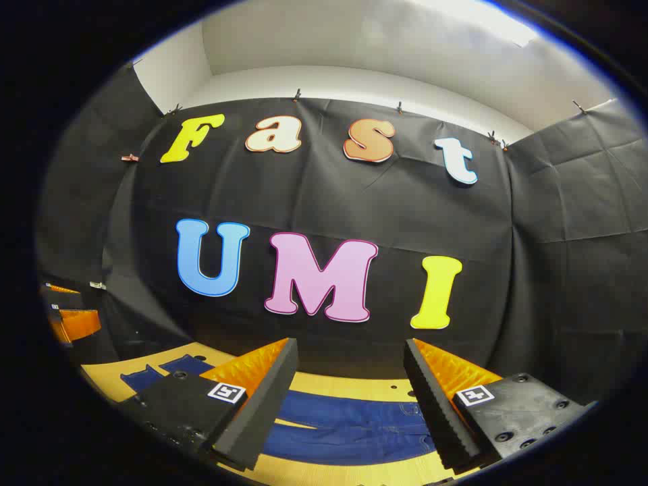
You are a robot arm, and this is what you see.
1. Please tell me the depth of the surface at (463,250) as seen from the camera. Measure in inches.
27.9 inches
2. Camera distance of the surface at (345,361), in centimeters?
70.3 centimeters
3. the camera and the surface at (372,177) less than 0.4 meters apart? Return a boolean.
false
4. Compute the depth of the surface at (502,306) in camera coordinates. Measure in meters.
0.668 meters
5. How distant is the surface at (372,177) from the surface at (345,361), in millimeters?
810 millimeters
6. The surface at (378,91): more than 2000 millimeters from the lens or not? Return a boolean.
false
